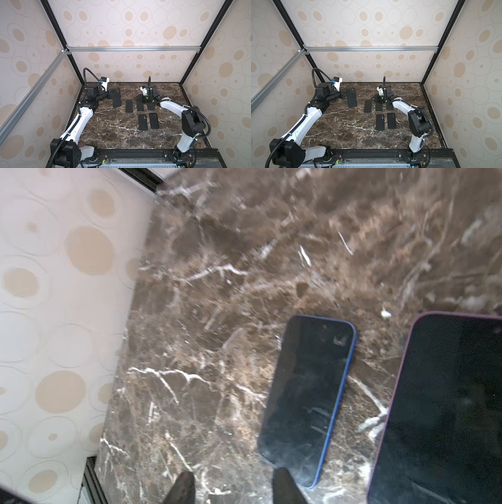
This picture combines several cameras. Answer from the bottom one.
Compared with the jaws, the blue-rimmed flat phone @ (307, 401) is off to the right.
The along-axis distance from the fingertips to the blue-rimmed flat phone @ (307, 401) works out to 11.3 centimetres.
